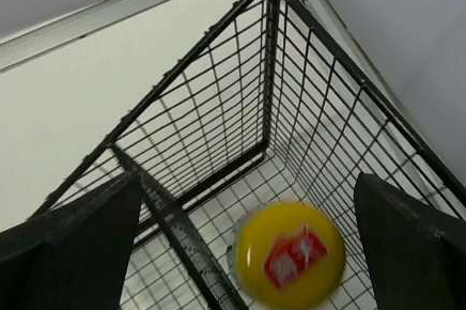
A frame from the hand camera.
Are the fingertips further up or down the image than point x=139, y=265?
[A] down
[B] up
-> B
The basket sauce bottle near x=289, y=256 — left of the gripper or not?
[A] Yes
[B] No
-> B
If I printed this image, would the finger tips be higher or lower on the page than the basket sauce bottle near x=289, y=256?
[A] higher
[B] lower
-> A
